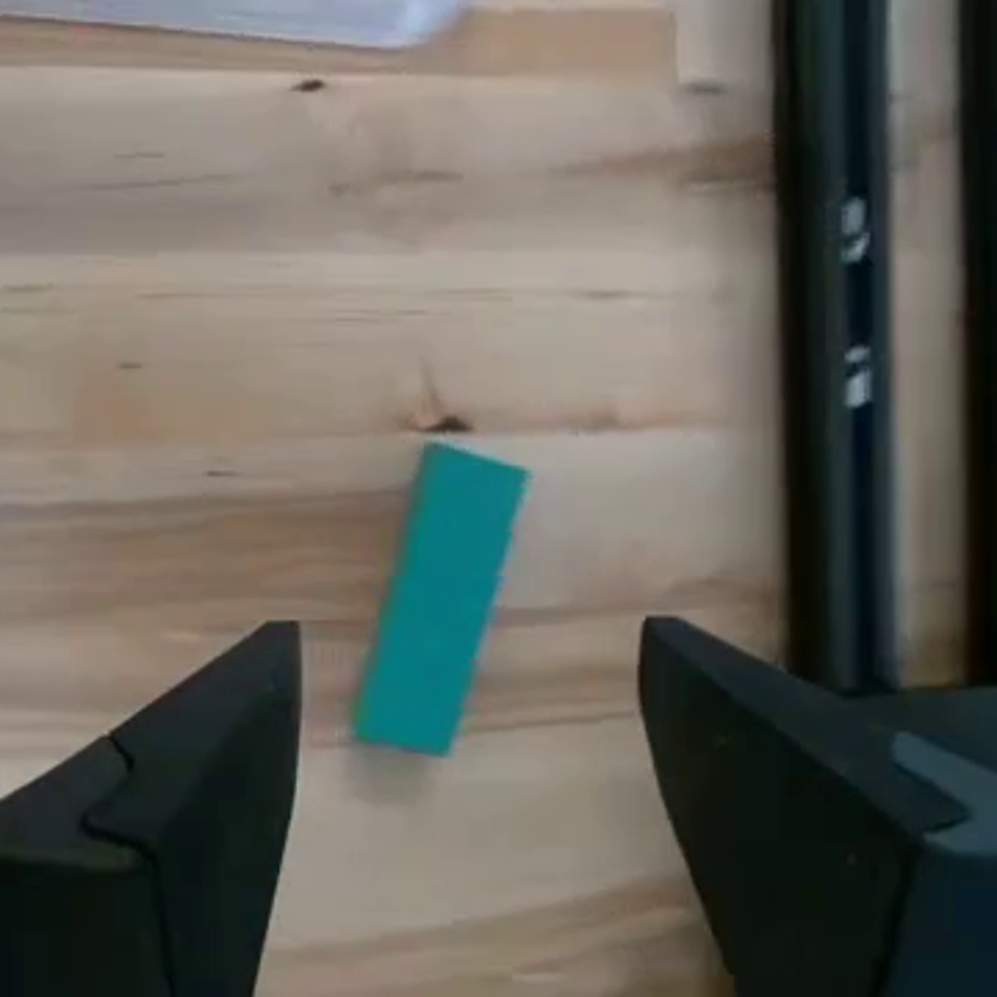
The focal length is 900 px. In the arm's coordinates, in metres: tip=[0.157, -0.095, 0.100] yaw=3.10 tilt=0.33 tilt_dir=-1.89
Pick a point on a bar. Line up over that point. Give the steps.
Bar: at (438, 599)
Where the gripper would land: (402, 557)
Gap right in the image ~ 0.009 m
Gap up in the image ~ -0.010 m
Image right, in the arm's axes = (cos(yaw), sin(yaw)) = (cos(3.10), sin(3.10)) = (-0.999, 0.042)
Image up, in the arm's axes = (-sin(yaw), cos(yaw)) = (-0.042, -0.999)
Move = gap right * image right + gap up * image up = 0.009 * (-0.999, 0.042) + (-0.010) * (-0.042, -0.999) = (-0.009, 0.010) m
Target = tip + move = (0.157, -0.095) + (-0.009, 0.010) = (0.148, -0.085) m
Distance to move = sqrt((-0.009)**2 + 0.010**2) = 0.013 m
Lined up to begin with (within 0.02 m)? 0.013 < 0.02, so yes
